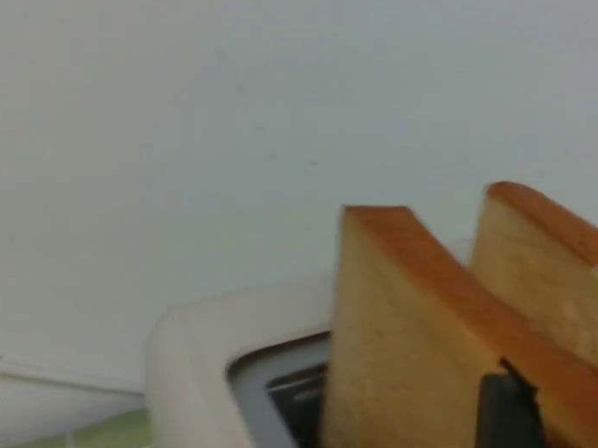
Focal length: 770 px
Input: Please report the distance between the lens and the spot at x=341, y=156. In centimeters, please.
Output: roughly 44.7 cm
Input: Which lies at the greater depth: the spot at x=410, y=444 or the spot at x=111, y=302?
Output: the spot at x=111, y=302
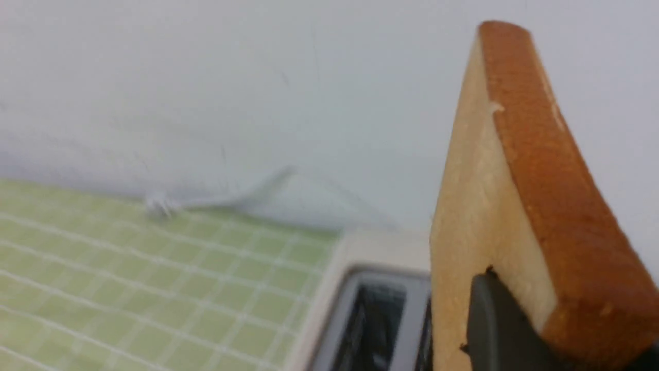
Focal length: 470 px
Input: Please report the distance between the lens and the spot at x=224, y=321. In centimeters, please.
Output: roughly 48.8 cm
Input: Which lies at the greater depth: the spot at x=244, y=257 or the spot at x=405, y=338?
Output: the spot at x=244, y=257
